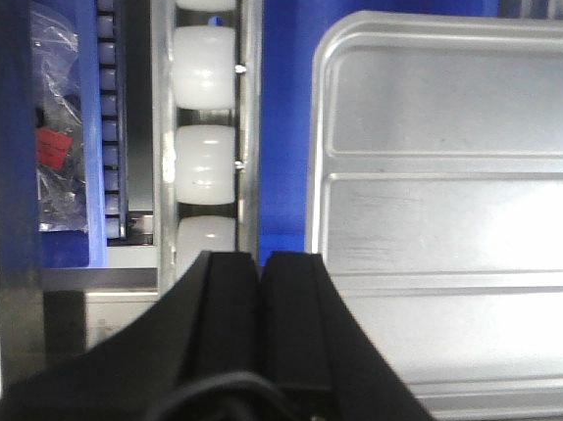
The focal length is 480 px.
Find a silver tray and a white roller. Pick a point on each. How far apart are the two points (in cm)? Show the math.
Silver tray: at (441, 208), depth ≈ 17.9 cm
White roller: at (204, 49), depth ≈ 17.5 cm
Offset across the image ≈ 10.5 cm
Depth offset = 17.9 - 17.5 = 0.4 cm
Total distance = √(offset across the image² + depth offset²) = √(10.5² + 0.4²) = 10.5 cm
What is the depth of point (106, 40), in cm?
60.5
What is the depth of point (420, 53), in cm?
16.6
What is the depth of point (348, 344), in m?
0.078
